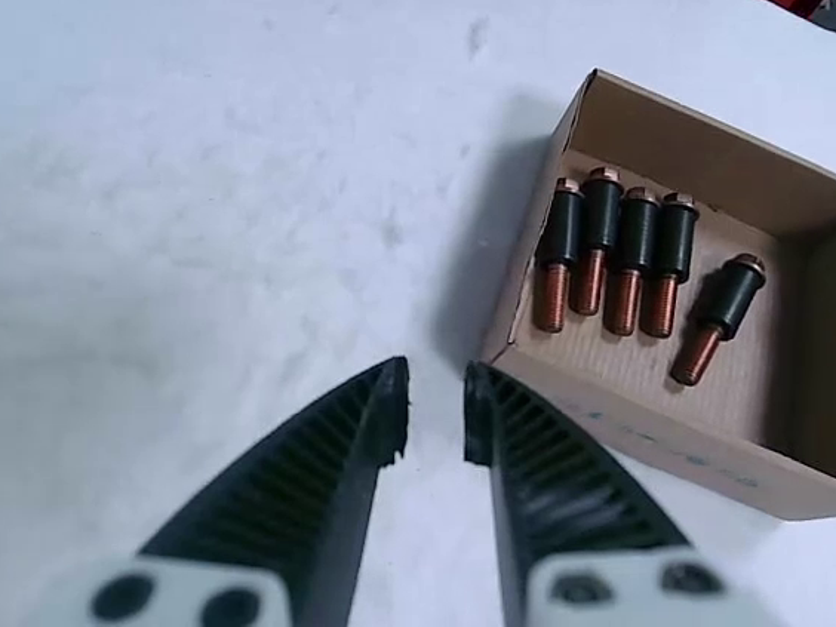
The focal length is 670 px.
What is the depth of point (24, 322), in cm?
25.0
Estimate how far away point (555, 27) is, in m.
0.375
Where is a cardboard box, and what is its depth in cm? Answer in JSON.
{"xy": [780, 427], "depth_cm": 28.5}
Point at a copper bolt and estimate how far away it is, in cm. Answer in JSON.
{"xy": [698, 352], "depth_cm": 28.3}
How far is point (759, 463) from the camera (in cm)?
22.9
